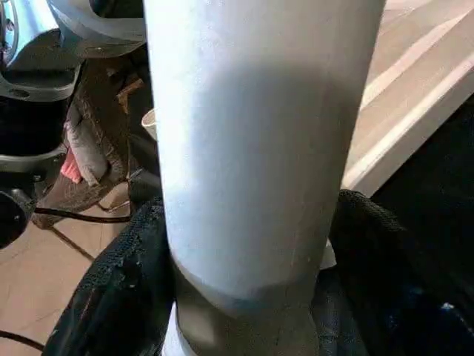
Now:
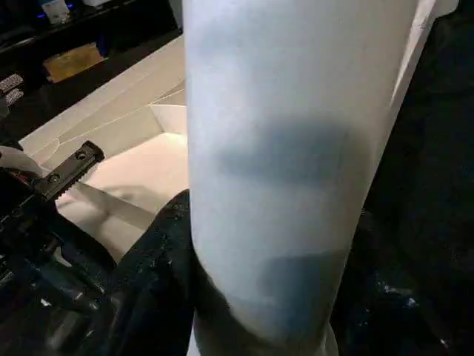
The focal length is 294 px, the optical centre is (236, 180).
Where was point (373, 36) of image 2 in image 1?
out of view
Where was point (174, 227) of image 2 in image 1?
on the gripper
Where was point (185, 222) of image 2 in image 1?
on the gripper
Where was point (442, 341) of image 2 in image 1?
on the gripper
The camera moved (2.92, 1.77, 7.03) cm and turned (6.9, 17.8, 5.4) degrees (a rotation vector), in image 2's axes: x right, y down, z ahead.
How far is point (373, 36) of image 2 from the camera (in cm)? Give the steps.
Match in image 1: out of view, so can't triangulate
Depth by eye ≈ 4.6 cm
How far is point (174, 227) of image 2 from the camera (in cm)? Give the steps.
Match in image 1: it moves with the camera, so can't triangulate
Depth by eye ≈ 7.8 cm
